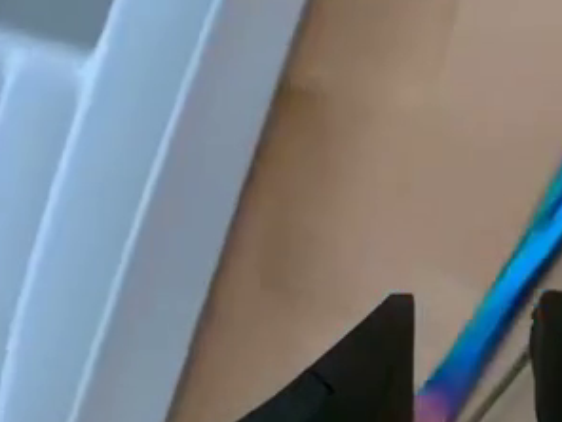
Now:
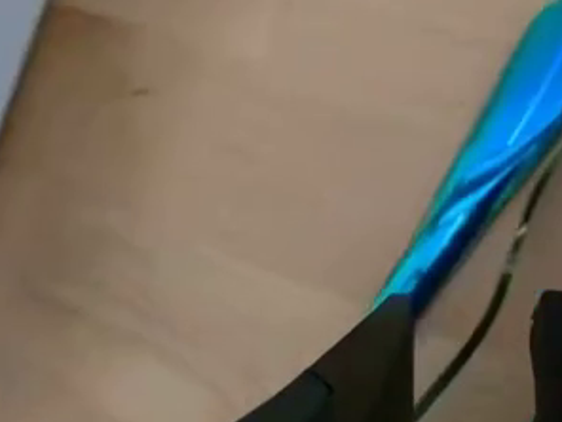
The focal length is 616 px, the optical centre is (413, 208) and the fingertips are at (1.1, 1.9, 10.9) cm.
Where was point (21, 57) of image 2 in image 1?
[261, 126]
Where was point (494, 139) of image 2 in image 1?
out of view
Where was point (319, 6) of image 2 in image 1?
[460, 63]
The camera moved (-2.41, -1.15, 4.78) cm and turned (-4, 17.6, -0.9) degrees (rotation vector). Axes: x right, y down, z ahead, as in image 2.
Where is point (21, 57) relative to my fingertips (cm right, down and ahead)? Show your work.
Match in image 1: (261, 126)
Lens distortion: small, but there's too little parallax to triangulate reliably
Estimated depth ≈ 16.1 cm
Right of the camera ≈ -10.4 cm
Down from the camera ≈ -4.0 cm
From the fingertips = (right, down, depth) − fingertips = (-10.4, -4.0, 16.1) − (1.1, 1.9, 10.9) = (-11.5, -5.9, 5.2) cm
Between the fingers? no
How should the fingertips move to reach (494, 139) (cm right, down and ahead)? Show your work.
Match in image 1: out of view, so can't triangulate
Estimated depth ≈ 13.6 cm
Right of the camera = (x − centre x) × depth / focal length = (494 − 413) × 13.6 / 616 = 1.8 cm
Down from the camera = (y − centre y) × depth / focal length = (139 − 208) × 13.6 / 616 = -1.5 cm
From the fingertips = (right, down, depth) − fingertips = (1.8, -1.5, 13.6) − (1.1, 1.9, 10.9) = (0.7, -3.4, 2.7) cm
Between the fingers? no
